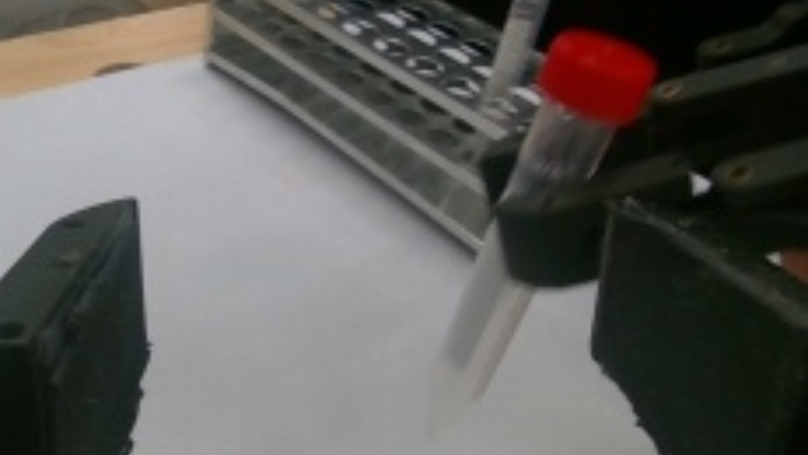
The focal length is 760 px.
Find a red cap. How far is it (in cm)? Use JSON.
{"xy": [596, 78], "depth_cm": 15.0}
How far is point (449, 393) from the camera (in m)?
0.200
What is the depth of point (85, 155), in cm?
40.6
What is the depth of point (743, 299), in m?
0.075
